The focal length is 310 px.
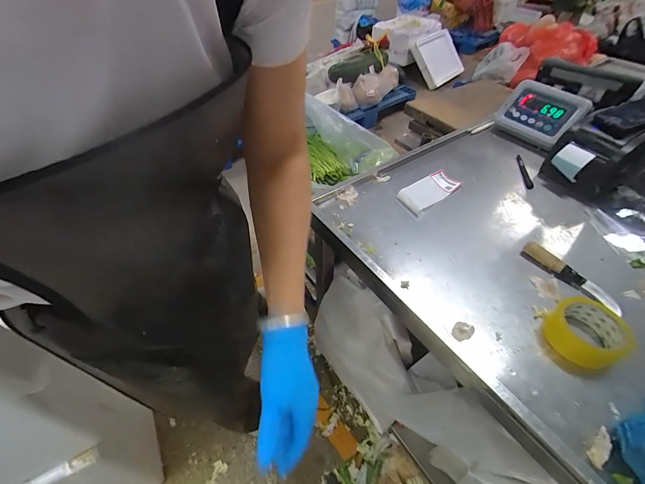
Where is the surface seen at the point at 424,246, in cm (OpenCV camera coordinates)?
(21.2, 0.9, 64.8)

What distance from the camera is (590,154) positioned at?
667 mm

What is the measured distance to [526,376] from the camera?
1.533ft

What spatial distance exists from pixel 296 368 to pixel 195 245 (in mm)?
204

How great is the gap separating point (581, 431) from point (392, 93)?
2.659 metres

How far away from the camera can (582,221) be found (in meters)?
0.694

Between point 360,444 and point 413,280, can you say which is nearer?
point 413,280

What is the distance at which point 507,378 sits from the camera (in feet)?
1.528

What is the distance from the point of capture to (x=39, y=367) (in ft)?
1.738

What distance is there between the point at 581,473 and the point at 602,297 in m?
0.305

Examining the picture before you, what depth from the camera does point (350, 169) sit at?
951mm

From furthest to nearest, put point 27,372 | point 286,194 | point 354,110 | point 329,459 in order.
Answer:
1. point 354,110
2. point 329,459
3. point 27,372
4. point 286,194

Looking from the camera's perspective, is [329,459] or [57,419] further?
[329,459]

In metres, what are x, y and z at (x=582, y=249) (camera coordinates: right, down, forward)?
(0.586, 0.018, 0.700)

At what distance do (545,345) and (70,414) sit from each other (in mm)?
854

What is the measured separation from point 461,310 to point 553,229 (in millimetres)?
336

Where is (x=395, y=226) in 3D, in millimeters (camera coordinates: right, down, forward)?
(160, -34, 683)

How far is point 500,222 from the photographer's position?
0.713m

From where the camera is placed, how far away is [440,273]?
0.582 meters

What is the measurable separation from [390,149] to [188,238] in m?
0.707

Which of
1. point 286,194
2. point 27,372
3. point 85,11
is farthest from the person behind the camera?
point 27,372

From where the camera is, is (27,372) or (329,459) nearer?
(27,372)

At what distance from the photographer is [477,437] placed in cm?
56.0
